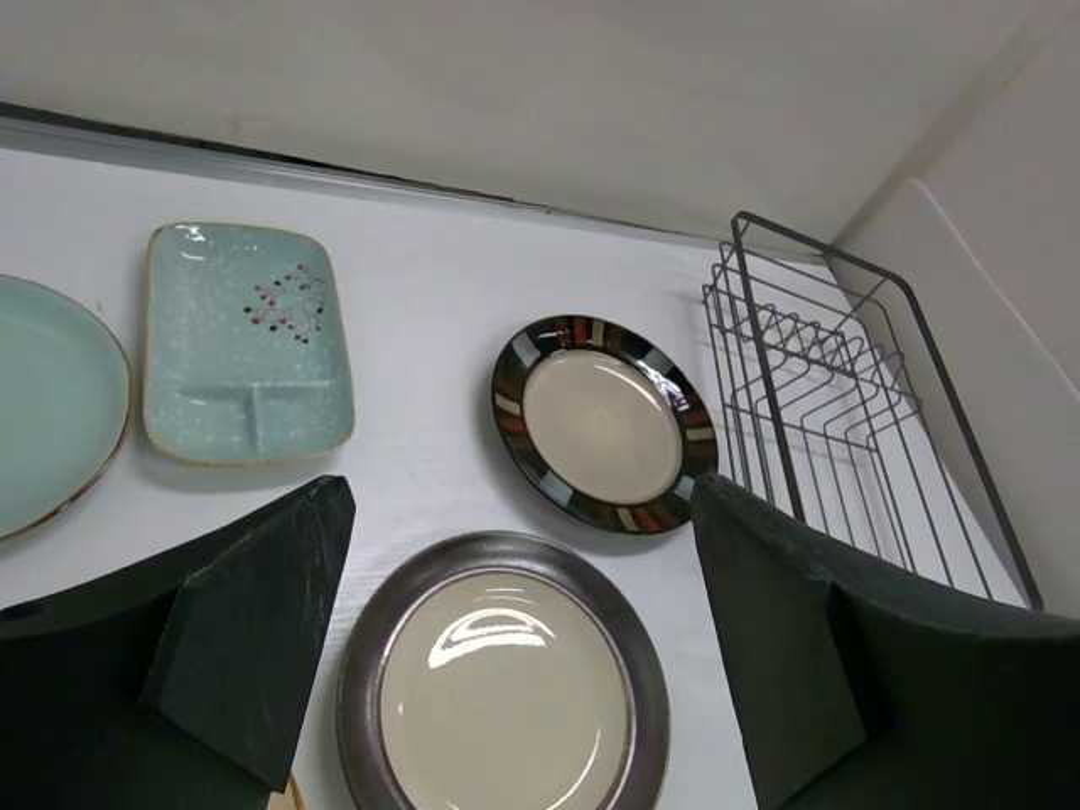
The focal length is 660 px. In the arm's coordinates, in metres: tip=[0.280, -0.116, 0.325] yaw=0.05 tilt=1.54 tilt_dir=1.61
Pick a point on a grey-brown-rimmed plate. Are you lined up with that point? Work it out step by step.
Grey-brown-rimmed plate: at (503, 685)
Spot straight below the gripper: (331, 737)
Error right in the image ≈ 0.107 m
Error up in the image ≈ 0.044 m
Image right, in the arm's axes = (cos(yaw), sin(yaw)) = (cos(0.05), sin(0.05)) = (0.999, 0.050)
Image up, in the arm's axes = (-sin(yaw), cos(yaw)) = (-0.050, 0.999)
Move = error right * image right + error up * image up = 0.107 * (0.999, 0.050) + 0.044 * (-0.050, 0.999) = (0.105, 0.049) m
Goal = tip + move = (0.280, -0.116) + (0.105, 0.049) = (0.385, -0.067) m
Distance to move = sqrt(0.105^2 + 0.049^2) = 0.116 m
Lined up (within 0.02 m)? 0.116 >= 0.02, so no
